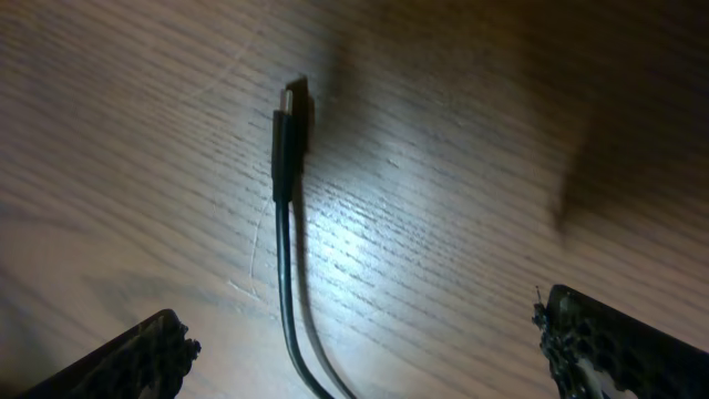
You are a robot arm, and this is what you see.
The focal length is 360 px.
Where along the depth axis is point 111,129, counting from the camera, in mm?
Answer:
134
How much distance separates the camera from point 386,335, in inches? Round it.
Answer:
6
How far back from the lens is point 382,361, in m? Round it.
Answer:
0.16
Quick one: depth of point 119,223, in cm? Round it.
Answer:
15
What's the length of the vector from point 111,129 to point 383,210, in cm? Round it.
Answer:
11
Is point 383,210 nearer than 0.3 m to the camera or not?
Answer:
Yep
